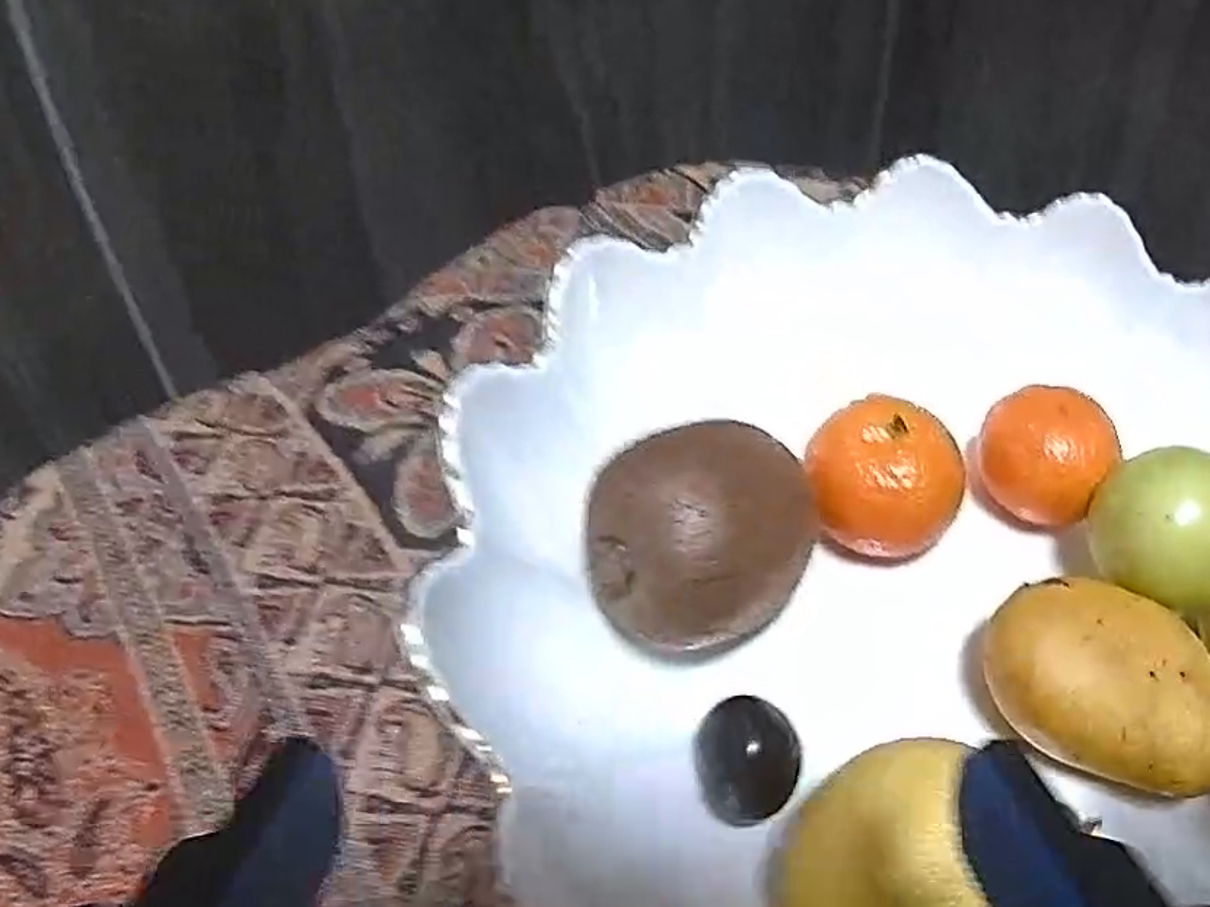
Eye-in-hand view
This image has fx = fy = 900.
**Question:** Turn this photo 90° to the right: does the mango end up above or below the brown kiwi-like fruit at (x=699, y=534)?
**Answer:** Below.

**Question:** Looking from the camera, should the label 'the mango is on the right of the dark plum' be rejected?
**Answer:** No.

**Question:** Suppose a pointer is wrongly resting on the yellow lemon instead of the green apple. To fix it, should it slide right or left in the picture?
**Answer:** Right.

**Question:** With image rows numbered from the top starting at zero, is the row number of the brown kiwi-like fruit at (x=699, y=534) smaller than that of the yellow lemon?
**Answer:** Yes.

**Question:** If the yellow lemon stays put and the green apple is nudged sideways toward it, is the green apple nudged left or right?
**Answer:** Left.

**Question:** Which vertical rule-of-thirds line is the patterned cloth at (x=75, y=624) nearer to: right or left?
**Answer:** Left.

